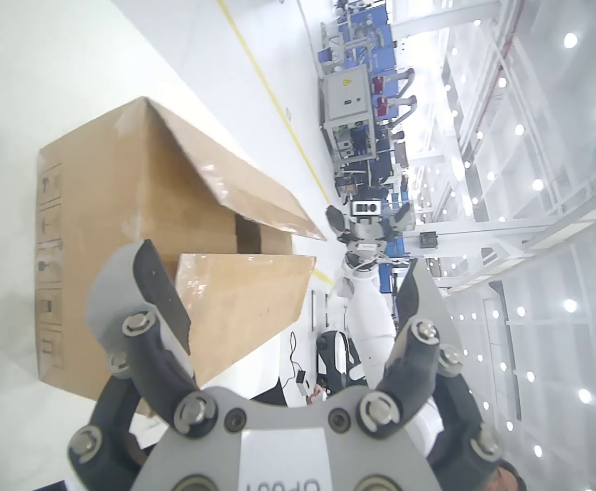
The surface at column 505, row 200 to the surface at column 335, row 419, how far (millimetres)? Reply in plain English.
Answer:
The real-world distance between the surface at column 505, row 200 and the surface at column 335, row 419 is approximately 6667 millimetres.
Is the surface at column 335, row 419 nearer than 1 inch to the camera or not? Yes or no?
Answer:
No
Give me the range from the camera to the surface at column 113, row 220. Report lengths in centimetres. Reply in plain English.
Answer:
The distance from the camera to the surface at column 113, row 220 is 18.0 centimetres.
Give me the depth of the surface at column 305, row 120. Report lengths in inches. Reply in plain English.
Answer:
The surface at column 305, row 120 is at a depth of 138.7 inches.
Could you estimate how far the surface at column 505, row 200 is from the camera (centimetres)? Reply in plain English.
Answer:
In camera coordinates, the surface at column 505, row 200 has a depth of 505.0 centimetres.
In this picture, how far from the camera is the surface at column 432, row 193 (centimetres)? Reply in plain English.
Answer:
Measured from the camera, the surface at column 432, row 193 is 700.6 centimetres away.
